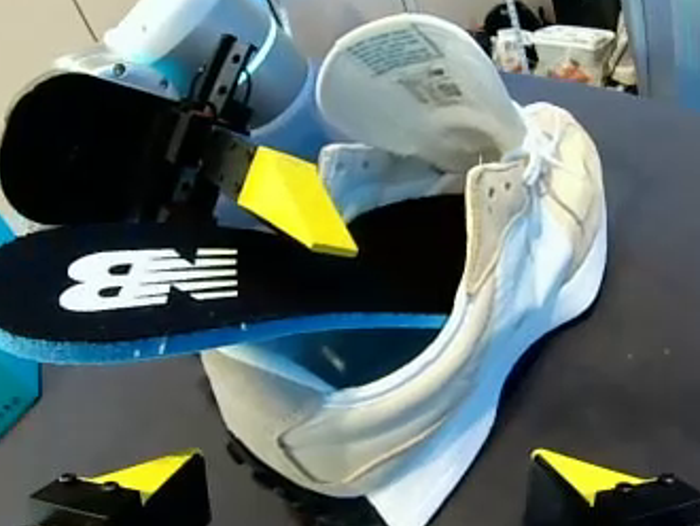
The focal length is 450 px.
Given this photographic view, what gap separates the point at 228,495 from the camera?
222 millimetres

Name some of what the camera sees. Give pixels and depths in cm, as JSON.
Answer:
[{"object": "tongue", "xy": [404, 85], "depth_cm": 18.4}]

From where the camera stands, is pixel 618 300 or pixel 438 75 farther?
pixel 618 300

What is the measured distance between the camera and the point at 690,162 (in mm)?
276

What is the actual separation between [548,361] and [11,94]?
2.421 m

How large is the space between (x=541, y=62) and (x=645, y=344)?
7.422 ft

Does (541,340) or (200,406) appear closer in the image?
(541,340)

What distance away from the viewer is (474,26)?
8.012 ft

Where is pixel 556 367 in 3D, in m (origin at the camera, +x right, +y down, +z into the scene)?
(0.106, 0.053, 0.209)

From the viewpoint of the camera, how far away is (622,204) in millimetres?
273

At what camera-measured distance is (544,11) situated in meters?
2.363

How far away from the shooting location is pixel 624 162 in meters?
0.304

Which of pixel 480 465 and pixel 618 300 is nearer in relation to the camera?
pixel 480 465

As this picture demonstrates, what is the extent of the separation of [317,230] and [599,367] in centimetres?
16.4

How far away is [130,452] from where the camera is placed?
27.0 centimetres

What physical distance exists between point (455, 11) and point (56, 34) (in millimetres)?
2179

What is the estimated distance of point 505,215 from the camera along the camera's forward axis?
16.6 cm

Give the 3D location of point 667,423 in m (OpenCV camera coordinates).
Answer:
(0.148, 0.073, 0.162)
